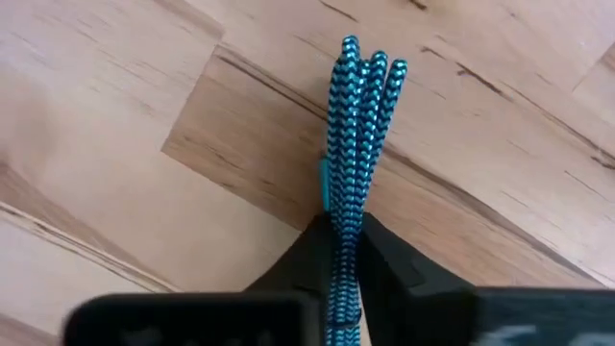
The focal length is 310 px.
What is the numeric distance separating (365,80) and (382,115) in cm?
1.1

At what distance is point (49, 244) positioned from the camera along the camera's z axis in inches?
4.05

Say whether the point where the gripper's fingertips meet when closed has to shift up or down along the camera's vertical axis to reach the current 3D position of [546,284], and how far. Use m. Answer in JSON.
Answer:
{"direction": "down", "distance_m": 0.024}

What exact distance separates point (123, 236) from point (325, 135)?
0.247 feet

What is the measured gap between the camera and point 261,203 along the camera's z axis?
0.334ft

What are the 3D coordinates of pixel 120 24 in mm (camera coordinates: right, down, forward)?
(-53, -41, 85)

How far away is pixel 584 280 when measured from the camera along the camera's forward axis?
0.384 feet

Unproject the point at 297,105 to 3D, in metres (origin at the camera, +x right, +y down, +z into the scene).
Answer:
(-0.005, -0.020, 0.093)

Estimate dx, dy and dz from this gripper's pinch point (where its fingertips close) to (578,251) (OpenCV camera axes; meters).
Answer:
(0.087, 0.011, 0.004)

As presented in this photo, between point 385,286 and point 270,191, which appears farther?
point 270,191

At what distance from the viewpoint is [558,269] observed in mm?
115

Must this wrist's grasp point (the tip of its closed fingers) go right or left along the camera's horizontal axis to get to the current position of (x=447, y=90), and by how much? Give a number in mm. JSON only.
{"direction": "right", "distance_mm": 30}

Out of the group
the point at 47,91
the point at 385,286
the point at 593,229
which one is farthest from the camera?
the point at 593,229

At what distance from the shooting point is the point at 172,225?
10.3cm

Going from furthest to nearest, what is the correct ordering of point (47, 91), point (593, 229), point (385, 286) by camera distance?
point (593, 229)
point (47, 91)
point (385, 286)

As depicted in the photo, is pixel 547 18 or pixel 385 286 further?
pixel 547 18

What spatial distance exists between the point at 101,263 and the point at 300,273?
0.271ft

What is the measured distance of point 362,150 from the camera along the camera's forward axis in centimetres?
8.7

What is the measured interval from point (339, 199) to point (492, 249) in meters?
0.064

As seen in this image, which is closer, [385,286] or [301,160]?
[385,286]

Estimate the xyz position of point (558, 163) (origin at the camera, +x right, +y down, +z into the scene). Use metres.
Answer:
(0.082, -0.003, 0.103)

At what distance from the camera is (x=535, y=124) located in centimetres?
9.8

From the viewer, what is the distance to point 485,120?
0.319ft

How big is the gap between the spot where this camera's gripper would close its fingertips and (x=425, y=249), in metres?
0.031

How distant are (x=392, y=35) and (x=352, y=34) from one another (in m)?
0.012

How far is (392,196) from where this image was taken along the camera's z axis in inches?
4.08

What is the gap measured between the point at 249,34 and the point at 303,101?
0.079ft
